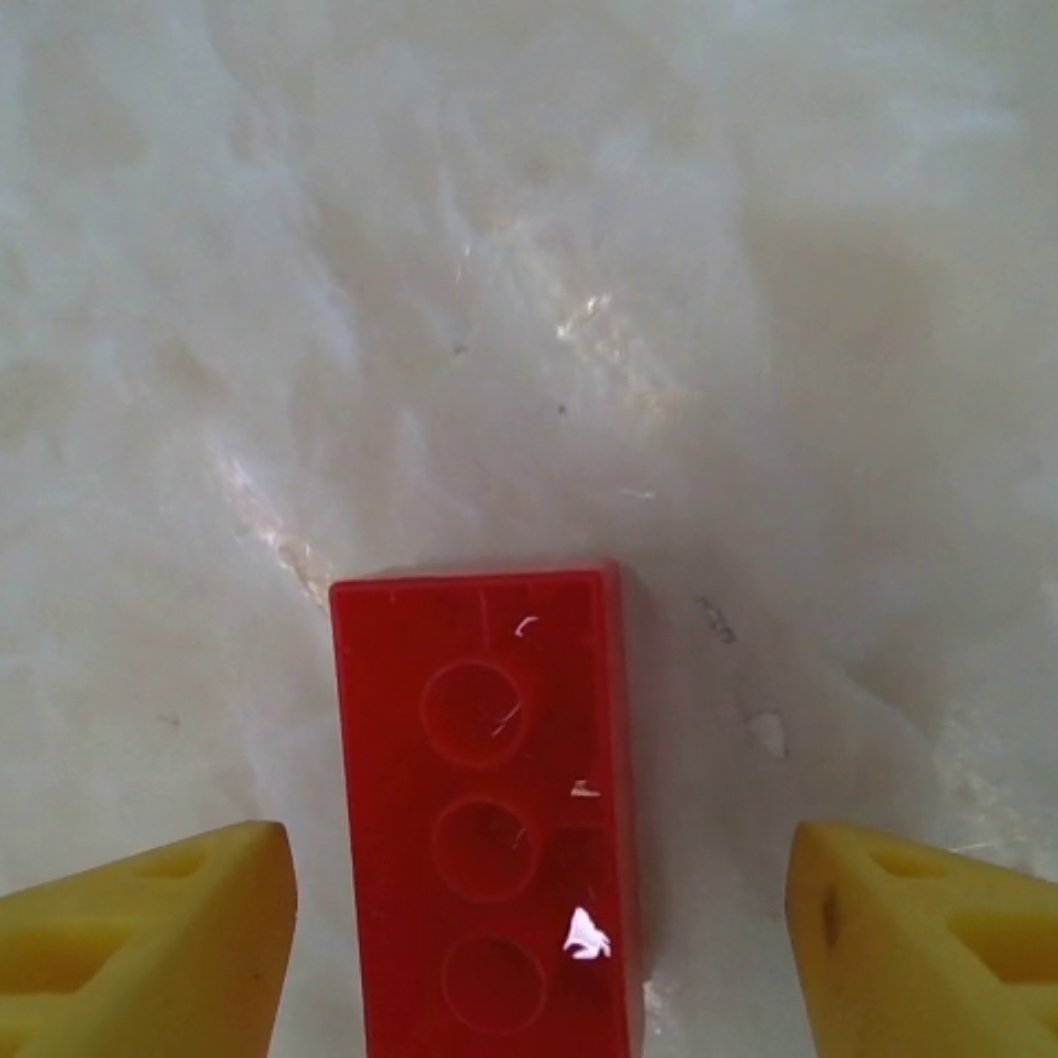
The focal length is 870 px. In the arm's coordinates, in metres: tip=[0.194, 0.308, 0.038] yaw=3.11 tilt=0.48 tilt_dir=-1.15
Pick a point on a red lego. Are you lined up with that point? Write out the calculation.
Red lego: pixel (483, 721)
Spot straight below the gripper: (553, 844)
Gap right in the image ~ -0.008 m
Gap up in the image ~ 0.014 m
Image right, in the arm's axes = (cos(yaw), sin(yaw)) = (cos(3.11), sin(3.11)) = (-1.000, 0.032)
Image up, in the arm's axes = (-sin(yaw), cos(yaw)) = (-0.032, -1.000)
Move = gap right * image right + gap up * image up = -0.008 * (-1.000, 0.032) + 0.014 * (-0.032, -1.000) = (0.008, -0.014) m
New position = tip + move = (0.194, 0.308) + (0.008, -0.014) = (0.202, 0.294) m
Distance to move = sqrt(0.008**2 + (-0.014)**2) = 0.016 m
Lined up (within 0.02 m)? 0.016 < 0.02, so yes
